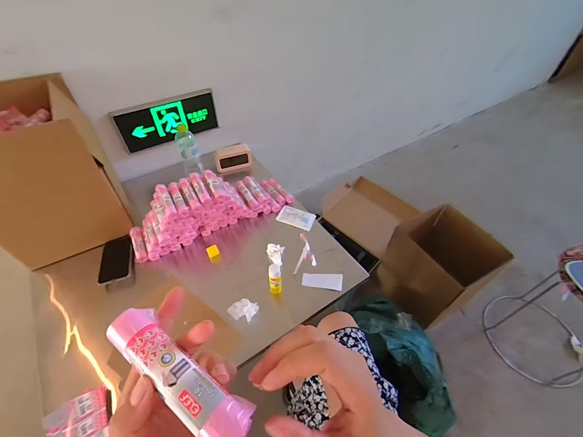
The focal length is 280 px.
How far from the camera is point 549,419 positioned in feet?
3.299

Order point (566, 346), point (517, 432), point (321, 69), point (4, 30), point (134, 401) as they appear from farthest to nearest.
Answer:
point (321, 69), point (566, 346), point (517, 432), point (4, 30), point (134, 401)

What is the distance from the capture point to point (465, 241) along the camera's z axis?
1.214m

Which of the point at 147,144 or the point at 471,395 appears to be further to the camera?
the point at 471,395

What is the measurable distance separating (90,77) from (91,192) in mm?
361

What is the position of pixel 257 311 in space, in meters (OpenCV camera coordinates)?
(-0.089, 0.246, 0.744)

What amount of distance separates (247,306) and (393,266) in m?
0.754

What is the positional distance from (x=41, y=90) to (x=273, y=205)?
28.32 inches

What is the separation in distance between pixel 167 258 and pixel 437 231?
1142mm

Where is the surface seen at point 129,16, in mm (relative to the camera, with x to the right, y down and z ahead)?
(-456, -570, 791)

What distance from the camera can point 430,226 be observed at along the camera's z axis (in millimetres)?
1327

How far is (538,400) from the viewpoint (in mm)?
1044

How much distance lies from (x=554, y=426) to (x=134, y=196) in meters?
1.852

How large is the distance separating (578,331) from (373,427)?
1653 mm

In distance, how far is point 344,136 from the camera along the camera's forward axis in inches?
79.76

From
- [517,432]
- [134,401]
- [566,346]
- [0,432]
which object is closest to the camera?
[134,401]

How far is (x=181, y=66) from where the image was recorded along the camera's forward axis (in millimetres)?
933

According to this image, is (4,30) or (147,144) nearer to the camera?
(4,30)

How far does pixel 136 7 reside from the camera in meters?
0.789

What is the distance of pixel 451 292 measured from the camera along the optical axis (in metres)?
1.006

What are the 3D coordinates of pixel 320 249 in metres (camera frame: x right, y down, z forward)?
(0.090, 0.097, 0.886)

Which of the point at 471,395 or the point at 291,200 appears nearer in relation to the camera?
the point at 291,200

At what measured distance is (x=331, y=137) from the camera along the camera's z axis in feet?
6.480
